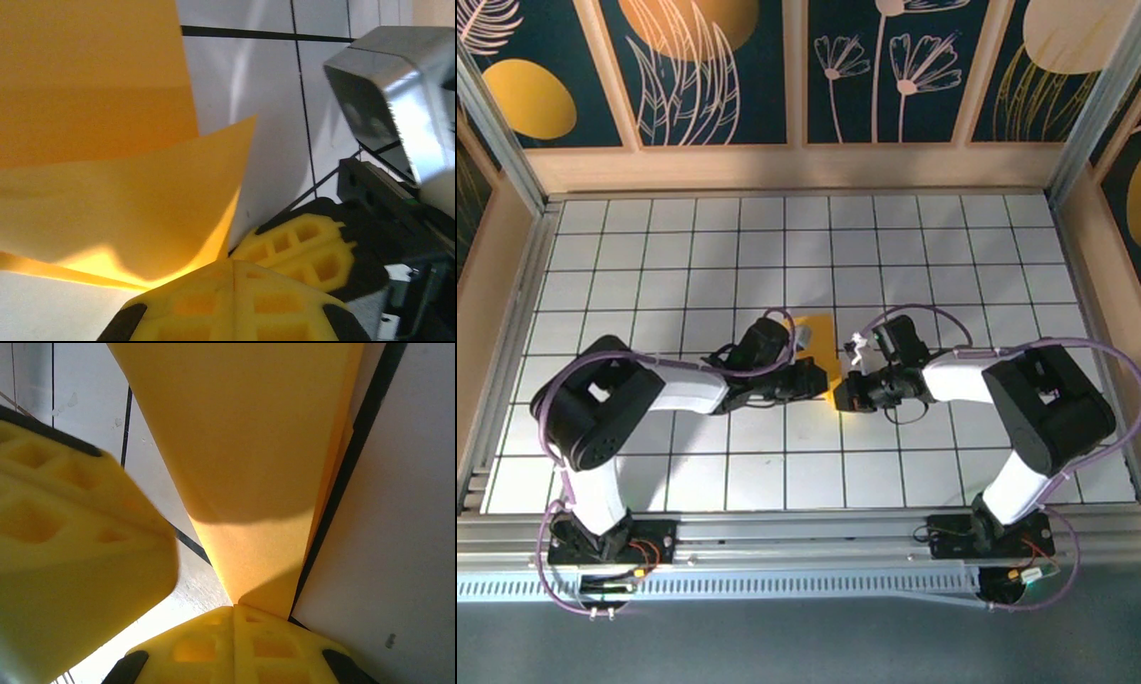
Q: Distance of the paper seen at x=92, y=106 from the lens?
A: 8.6 centimeters
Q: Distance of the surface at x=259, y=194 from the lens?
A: 15.1 centimeters
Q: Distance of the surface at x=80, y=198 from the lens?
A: 8.0 centimeters
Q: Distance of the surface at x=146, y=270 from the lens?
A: 9.9 centimeters
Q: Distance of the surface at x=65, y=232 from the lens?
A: 7.8 centimeters
